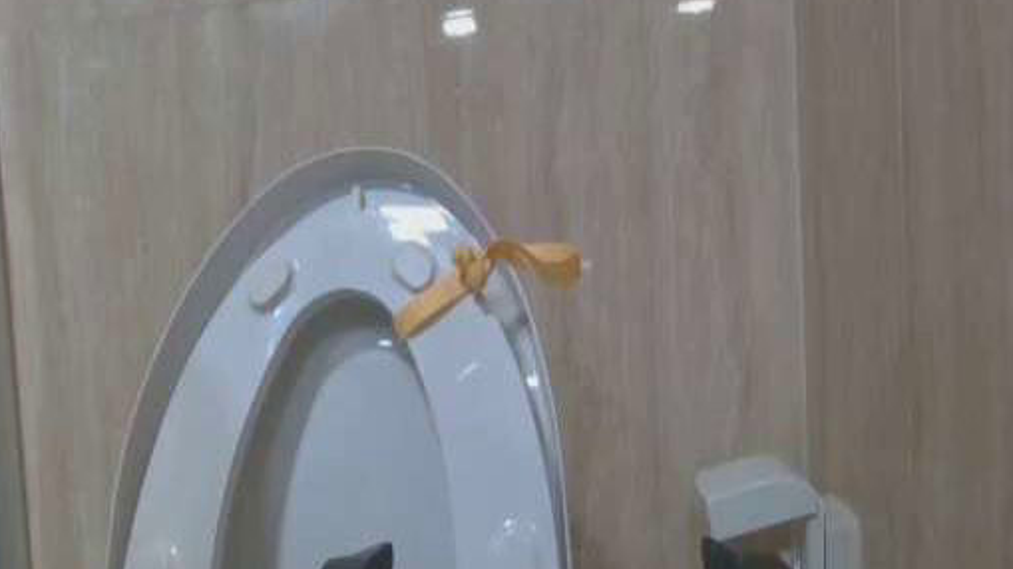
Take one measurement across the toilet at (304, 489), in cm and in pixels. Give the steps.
Physical span ≈ 36.0 cm
Edges: (113, 506), (559, 468)
Span in the image = √((559 - 113)² + (506 - 468)²) = 448 px
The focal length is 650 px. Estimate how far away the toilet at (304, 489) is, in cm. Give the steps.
Depth = focal length × physical span / span in the image = 650 × 36.0 / 448 = 52.2 cm
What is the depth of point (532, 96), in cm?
80.2
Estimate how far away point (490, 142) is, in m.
0.808
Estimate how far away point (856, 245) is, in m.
0.628
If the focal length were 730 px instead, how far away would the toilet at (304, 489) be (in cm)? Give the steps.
Depth = focal length × physical span / span in the image = 730 × 36.0 / 448 = 58.7 cm
